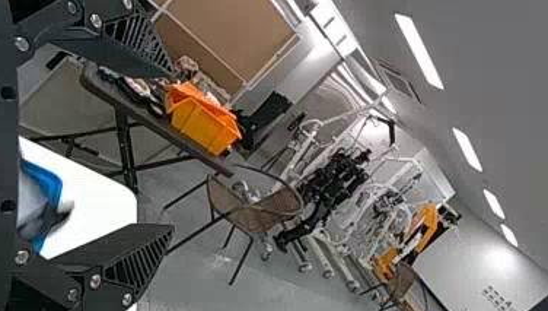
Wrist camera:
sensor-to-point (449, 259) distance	847 cm.
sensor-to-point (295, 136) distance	384 cm.
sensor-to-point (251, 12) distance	335 cm.
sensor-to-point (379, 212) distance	387 cm.
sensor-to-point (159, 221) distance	217 cm.
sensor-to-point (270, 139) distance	507 cm.
